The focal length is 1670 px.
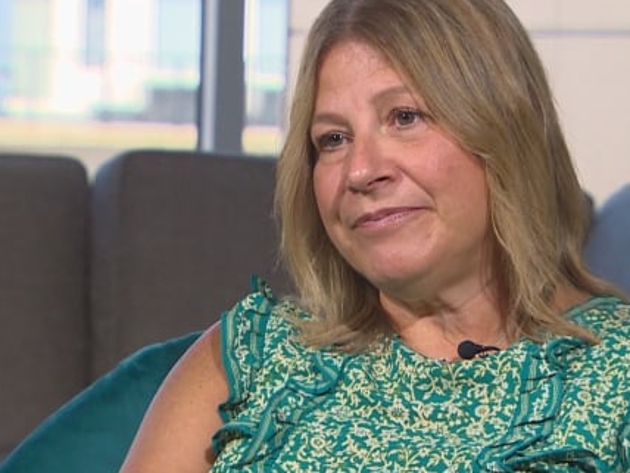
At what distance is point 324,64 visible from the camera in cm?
170

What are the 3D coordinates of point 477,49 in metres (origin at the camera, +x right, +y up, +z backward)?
(0.16, 0.18, -1.62)

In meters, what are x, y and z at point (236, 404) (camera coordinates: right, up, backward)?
(-0.08, -0.17, -1.67)

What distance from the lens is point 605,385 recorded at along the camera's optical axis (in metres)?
1.56

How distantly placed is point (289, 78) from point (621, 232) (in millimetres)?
1363

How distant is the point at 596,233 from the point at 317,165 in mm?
2235

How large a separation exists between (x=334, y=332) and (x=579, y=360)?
0.86 feet

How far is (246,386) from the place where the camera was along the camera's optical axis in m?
1.68

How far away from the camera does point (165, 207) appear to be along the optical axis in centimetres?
353

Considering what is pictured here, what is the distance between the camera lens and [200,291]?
3521 millimetres

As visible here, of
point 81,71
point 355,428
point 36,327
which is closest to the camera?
point 355,428

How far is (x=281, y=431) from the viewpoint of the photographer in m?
1.63

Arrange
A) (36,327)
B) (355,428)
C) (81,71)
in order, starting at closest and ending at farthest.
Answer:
(355,428)
(36,327)
(81,71)

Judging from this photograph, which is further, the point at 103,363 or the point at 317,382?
the point at 103,363

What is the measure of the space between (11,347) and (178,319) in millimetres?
352

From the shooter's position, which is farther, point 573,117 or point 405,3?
point 573,117

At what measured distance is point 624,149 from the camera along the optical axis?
5.11 metres

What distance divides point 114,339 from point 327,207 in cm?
190

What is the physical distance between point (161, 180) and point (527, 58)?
6.43 ft

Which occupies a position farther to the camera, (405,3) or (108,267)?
(108,267)

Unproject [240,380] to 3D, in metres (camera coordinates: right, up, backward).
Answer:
(-0.07, -0.15, -1.68)

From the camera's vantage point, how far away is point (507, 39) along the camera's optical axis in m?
1.64

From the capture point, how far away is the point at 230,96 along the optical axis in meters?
4.84
